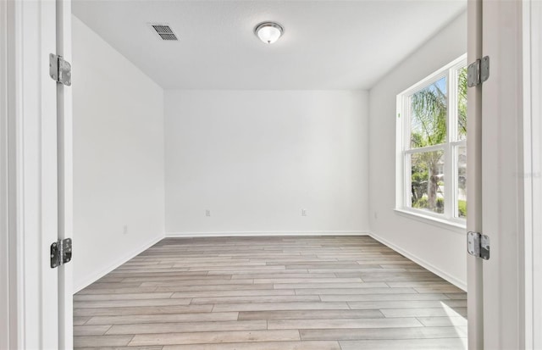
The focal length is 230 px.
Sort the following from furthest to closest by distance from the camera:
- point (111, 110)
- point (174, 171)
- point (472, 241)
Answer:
1. point (174, 171)
2. point (111, 110)
3. point (472, 241)

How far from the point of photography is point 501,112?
699 mm

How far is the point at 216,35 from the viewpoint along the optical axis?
2.56 metres

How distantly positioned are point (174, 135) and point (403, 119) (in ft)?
12.7

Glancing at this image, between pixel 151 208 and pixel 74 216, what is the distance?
5.25 feet

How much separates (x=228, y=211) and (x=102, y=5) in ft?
10.6

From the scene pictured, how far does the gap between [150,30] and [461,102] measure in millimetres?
3421

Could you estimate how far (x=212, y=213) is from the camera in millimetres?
4324

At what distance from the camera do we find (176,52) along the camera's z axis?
9.68 ft

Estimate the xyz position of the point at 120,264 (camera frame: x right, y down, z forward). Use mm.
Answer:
(-1946, 1162, 2988)

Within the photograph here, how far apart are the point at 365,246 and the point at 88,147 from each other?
3929mm

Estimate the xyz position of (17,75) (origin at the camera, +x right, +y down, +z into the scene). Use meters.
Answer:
(-0.73, -0.28, 0.66)

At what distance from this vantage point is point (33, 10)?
698mm

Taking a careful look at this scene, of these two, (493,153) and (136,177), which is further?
(136,177)

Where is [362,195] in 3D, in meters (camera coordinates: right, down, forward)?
(1.74, 0.39, 4.38)

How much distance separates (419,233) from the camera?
2.95 metres

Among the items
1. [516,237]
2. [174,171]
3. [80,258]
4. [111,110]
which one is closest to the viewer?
[516,237]

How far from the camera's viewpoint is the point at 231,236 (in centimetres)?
425

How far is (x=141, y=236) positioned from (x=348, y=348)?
10.5 ft

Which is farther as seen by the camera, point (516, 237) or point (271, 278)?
point (271, 278)

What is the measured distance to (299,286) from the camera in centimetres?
240

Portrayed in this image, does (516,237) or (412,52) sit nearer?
(516,237)

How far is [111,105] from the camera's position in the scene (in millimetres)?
2840
